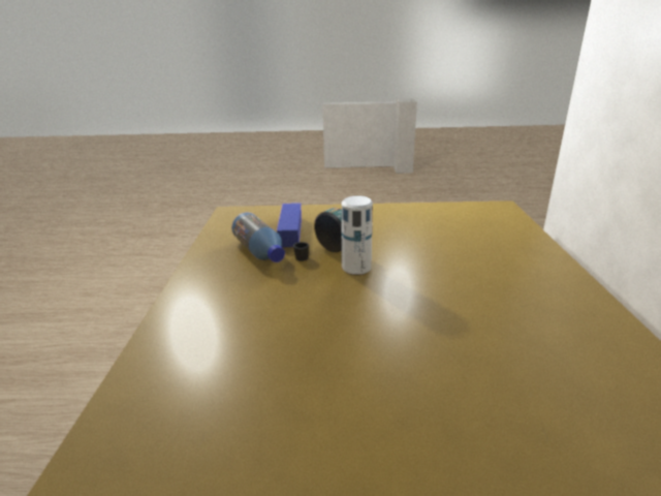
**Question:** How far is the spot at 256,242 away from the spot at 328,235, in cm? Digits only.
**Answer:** 14

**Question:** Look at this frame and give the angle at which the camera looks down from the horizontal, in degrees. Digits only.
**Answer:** 26

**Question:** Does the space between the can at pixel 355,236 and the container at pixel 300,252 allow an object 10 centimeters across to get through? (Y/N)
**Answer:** N.

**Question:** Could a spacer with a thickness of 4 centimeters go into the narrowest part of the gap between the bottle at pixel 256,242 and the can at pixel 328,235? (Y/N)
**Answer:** Y.

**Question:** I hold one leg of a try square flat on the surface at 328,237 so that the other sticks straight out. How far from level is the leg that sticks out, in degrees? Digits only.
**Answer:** 0

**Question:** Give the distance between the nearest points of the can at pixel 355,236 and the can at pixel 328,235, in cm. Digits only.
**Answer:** 2

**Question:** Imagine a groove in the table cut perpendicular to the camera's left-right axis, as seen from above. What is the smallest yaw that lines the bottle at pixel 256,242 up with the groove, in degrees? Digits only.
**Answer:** 31

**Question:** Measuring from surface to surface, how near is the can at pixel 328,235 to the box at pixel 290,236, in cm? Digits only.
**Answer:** 3

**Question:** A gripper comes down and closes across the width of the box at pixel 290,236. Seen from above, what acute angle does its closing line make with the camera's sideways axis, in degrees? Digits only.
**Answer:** 1

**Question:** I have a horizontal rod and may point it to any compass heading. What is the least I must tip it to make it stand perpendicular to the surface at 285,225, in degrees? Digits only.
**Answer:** 88

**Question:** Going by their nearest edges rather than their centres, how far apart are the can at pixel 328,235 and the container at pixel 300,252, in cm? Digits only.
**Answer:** 4

